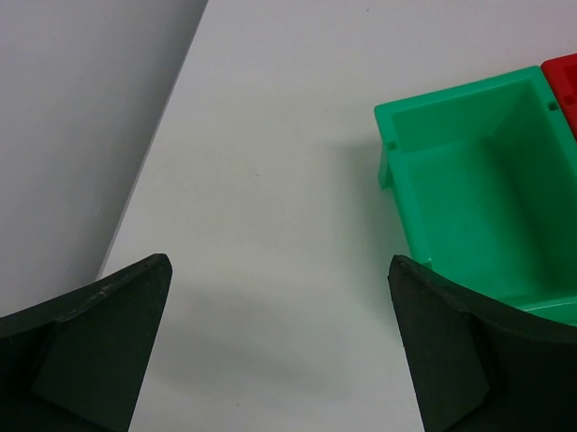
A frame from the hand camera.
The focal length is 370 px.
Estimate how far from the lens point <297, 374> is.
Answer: Roughly 11.5 in.
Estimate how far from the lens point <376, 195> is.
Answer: Roughly 12.8 in.
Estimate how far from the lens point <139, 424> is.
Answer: Roughly 11.8 in.
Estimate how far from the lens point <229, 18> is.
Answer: Roughly 16.7 in.
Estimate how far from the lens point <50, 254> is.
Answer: Roughly 15.9 in.
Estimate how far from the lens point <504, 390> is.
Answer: Roughly 2.7 in.
